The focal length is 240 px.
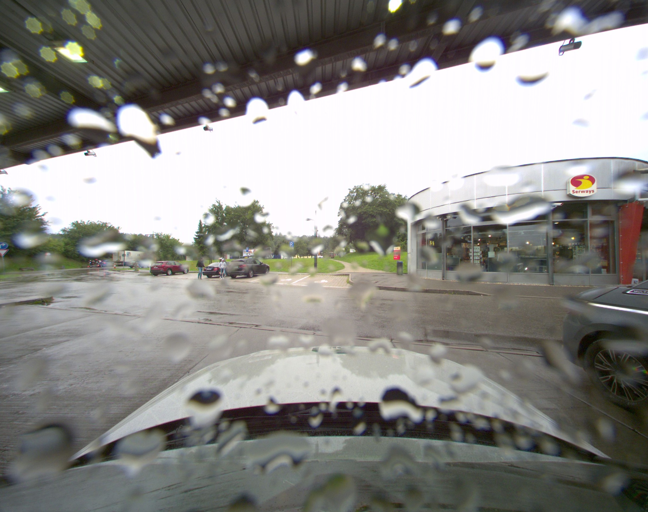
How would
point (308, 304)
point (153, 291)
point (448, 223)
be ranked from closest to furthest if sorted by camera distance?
point (308, 304)
point (153, 291)
point (448, 223)

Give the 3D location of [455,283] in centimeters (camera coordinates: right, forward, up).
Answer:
(608, 1161, -135)

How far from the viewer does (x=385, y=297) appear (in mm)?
8969

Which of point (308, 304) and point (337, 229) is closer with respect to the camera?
point (308, 304)

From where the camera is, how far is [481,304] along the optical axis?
7561mm

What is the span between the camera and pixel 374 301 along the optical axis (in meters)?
8.14

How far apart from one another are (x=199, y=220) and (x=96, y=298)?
4240cm

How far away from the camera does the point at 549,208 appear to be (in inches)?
426

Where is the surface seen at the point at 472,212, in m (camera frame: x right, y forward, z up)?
(7.47, 12.59, 2.13)

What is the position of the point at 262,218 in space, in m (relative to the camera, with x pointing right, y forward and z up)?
(-16.39, 60.32, 8.95)

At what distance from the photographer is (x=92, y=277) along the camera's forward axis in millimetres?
41674

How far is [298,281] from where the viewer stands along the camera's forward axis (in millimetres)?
16196

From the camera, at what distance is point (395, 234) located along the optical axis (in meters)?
40.4

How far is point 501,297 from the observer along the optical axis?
8618 millimetres

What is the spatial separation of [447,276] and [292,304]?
9838 millimetres

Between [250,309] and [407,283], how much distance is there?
7783 millimetres

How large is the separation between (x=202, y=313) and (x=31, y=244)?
57268 mm

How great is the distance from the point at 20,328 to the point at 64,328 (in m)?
0.93

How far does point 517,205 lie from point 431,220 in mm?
4655

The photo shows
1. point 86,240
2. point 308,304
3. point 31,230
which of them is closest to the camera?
point 308,304

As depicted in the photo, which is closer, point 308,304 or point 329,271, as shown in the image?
point 308,304

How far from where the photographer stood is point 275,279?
1857 cm

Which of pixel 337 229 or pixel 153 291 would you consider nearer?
pixel 153 291
